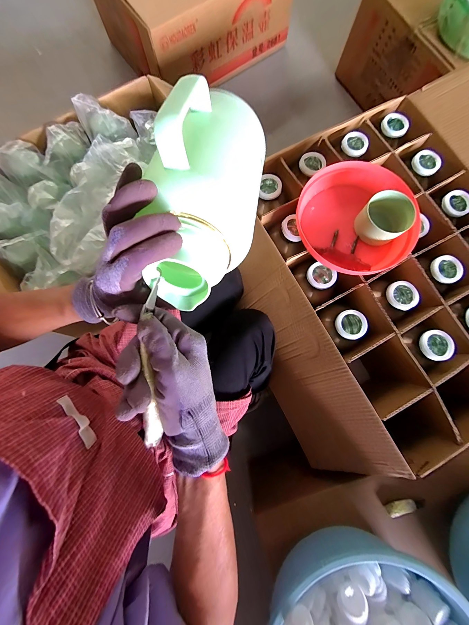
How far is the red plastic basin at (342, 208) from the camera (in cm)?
47.9
